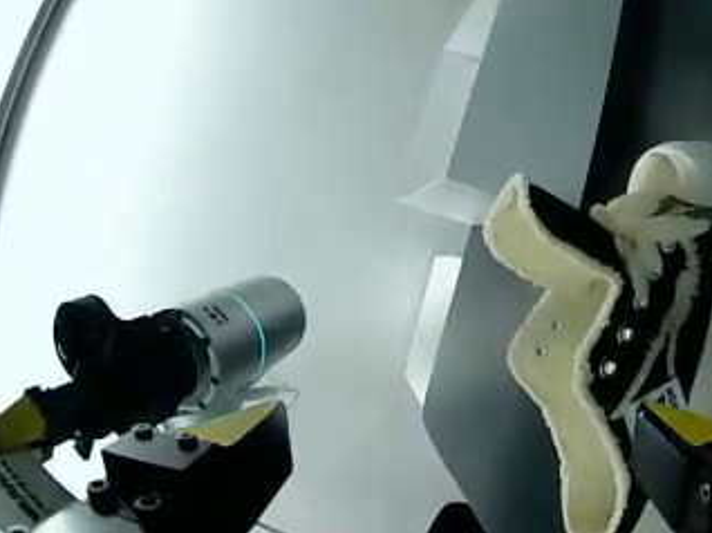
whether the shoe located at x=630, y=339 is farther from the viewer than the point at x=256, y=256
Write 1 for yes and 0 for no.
0
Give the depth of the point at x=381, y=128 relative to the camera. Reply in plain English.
Looks like 5.4ft.
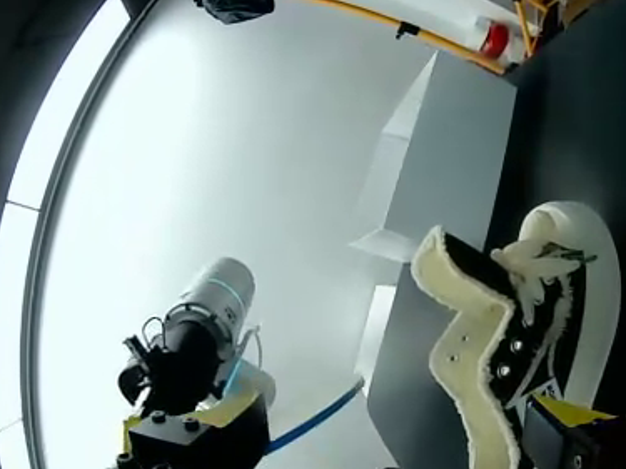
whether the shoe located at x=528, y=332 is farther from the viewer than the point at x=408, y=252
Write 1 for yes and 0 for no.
0
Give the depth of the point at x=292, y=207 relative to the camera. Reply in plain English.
Looks like 5.5ft.
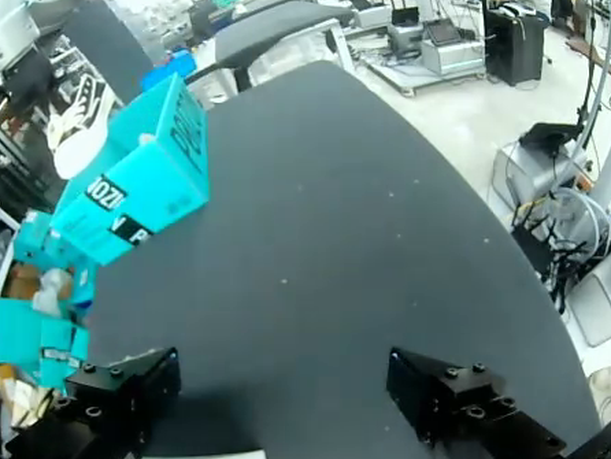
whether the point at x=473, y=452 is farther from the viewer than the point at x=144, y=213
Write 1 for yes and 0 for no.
0
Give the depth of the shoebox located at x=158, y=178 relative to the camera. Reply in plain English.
Looks like 1.4ft.
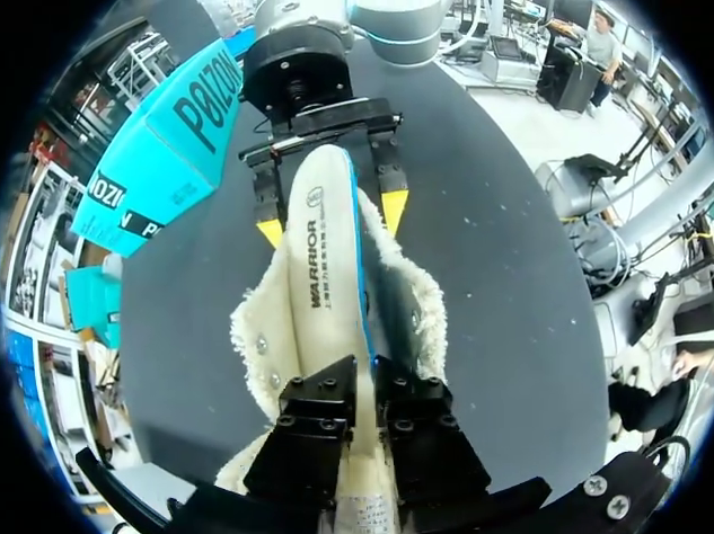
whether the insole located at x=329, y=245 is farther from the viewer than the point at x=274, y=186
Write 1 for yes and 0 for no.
0
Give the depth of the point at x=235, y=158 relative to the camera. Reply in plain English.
Looks like 0.9ft.
